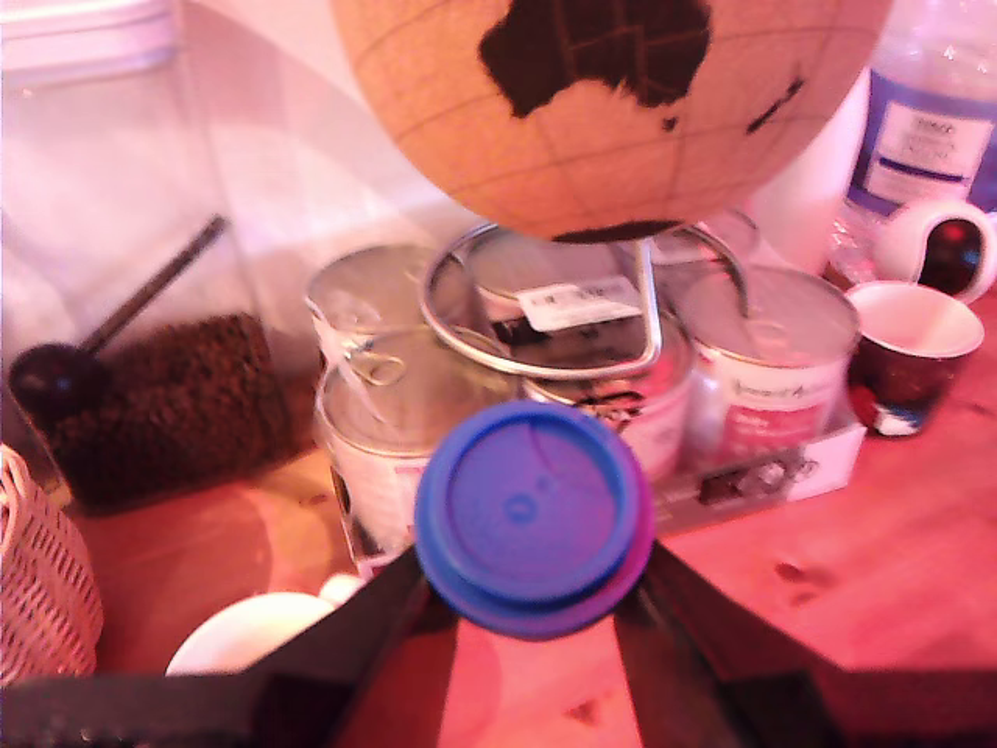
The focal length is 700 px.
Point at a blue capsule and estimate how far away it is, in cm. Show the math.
Pixel: (533, 516)
Endpoints: (480, 625), (585, 416)
Span in the image = √((585 - 480)² + (625 - 416)²) = 234 px
Real span ≈ 3.1 cm
Depth = focal length × real span / span in the image = 700 × 3.1 / 234 = 9.3 cm
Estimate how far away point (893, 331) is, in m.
0.469
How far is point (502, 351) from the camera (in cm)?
37.4
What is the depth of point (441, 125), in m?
0.281
